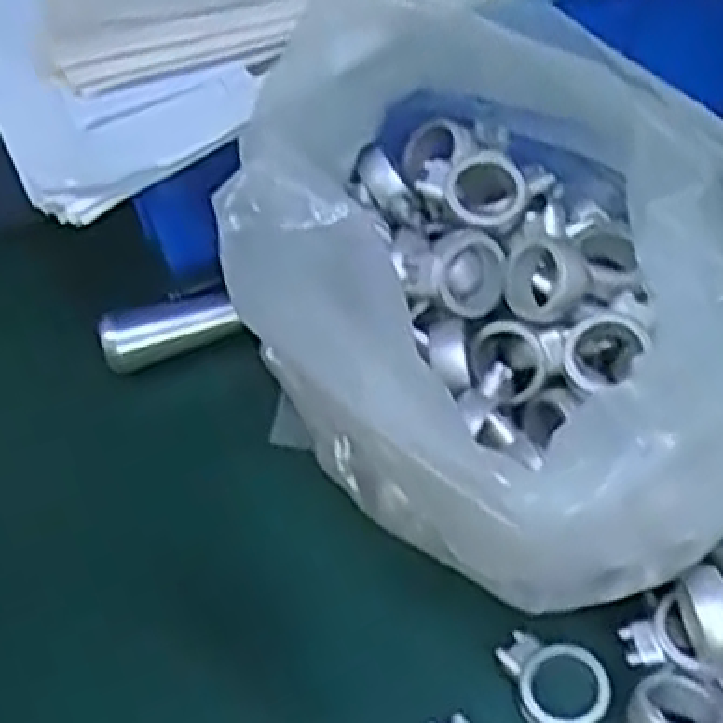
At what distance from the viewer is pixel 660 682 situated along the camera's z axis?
1.013ft

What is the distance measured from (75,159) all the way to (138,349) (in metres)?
0.084

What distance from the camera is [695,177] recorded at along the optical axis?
28.5 centimetres

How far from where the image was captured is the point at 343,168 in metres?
0.348

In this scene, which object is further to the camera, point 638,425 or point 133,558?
point 133,558

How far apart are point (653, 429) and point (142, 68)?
21.3 cm

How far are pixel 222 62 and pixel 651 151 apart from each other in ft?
0.475

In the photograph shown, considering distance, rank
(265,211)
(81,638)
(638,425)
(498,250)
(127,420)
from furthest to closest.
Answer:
(127,420) > (81,638) > (498,250) > (265,211) > (638,425)

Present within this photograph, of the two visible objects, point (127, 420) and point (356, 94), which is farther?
point (127, 420)

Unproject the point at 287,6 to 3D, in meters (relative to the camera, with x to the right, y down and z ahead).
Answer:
(-0.024, -0.114, 0.356)

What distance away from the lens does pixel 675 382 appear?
271mm

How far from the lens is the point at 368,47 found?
34.4 cm

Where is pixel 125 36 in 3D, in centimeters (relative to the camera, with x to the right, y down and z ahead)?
(-7.8, -10.8, 36.8)

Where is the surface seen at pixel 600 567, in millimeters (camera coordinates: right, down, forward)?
(58, 50, 270)

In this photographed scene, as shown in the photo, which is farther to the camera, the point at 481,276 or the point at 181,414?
the point at 181,414

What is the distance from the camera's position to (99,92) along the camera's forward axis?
1.185 feet

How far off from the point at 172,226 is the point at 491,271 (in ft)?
0.409

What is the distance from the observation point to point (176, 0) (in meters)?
0.368

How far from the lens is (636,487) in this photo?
24.1 centimetres

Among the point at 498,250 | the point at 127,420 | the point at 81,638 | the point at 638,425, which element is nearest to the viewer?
the point at 638,425

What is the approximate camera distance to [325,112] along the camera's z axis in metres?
0.335

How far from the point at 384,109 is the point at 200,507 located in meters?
0.151

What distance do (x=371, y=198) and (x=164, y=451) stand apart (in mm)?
128
